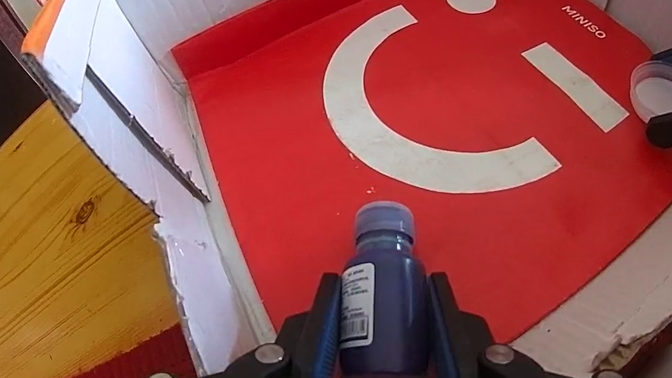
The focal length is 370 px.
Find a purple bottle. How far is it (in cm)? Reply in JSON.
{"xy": [384, 332], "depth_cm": 9.3}
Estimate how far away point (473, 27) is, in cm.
19.9
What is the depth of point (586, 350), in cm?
8.9
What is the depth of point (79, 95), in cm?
7.1
